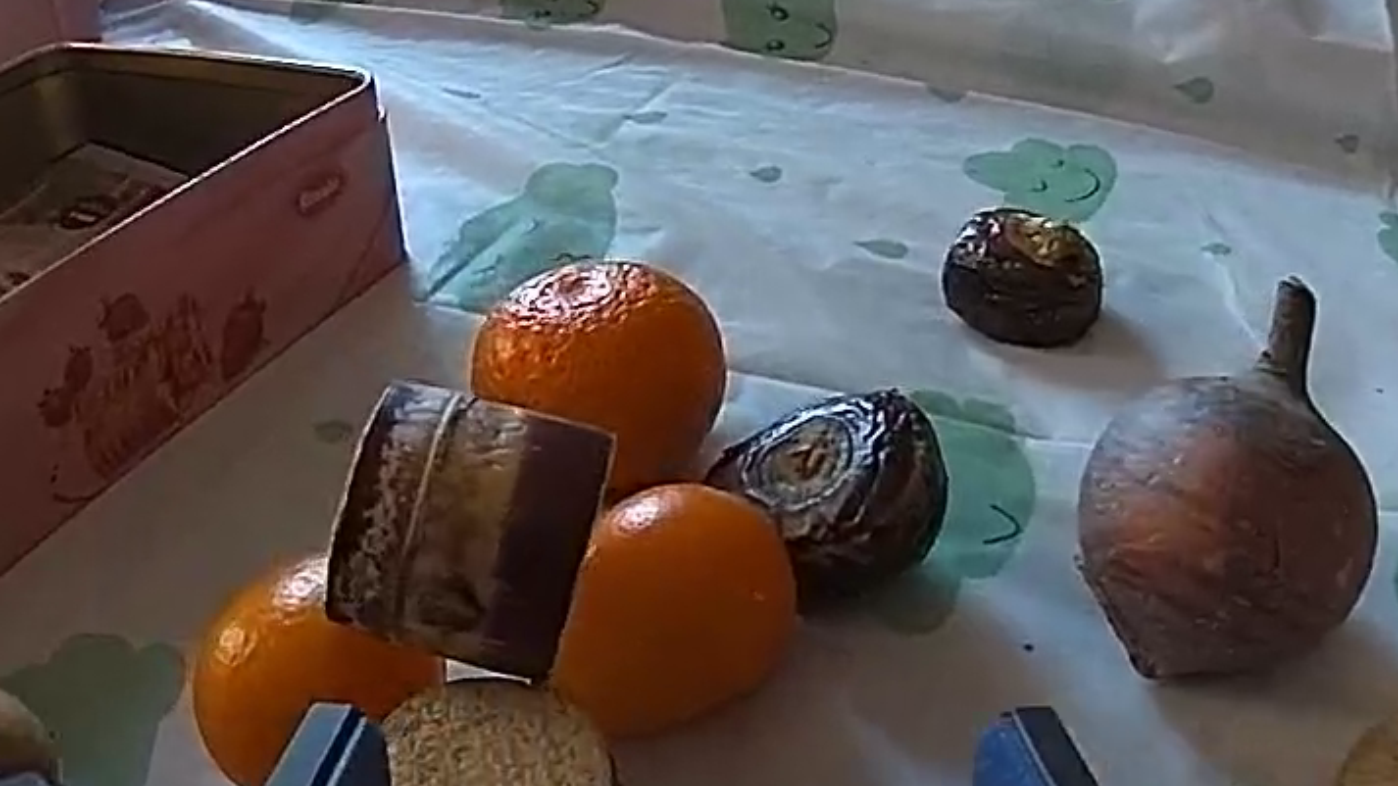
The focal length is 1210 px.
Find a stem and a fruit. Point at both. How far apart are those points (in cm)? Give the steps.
Stem: pixel (1285, 361), depth ≈ 17.3 cm
Fruit: pixel (610, 343), depth ≈ 20.8 cm
Difference in the image plane ≈ 10.7 cm
Depth difference = 20.8 - 17.3 = 3.5 cm
Straight-line distance = √(difference in the image plane² + depth difference²) = √(10.7² + 3.5²) = 11.3 cm
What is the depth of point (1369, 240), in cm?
30.1
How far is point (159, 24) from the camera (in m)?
0.479
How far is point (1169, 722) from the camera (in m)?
0.171
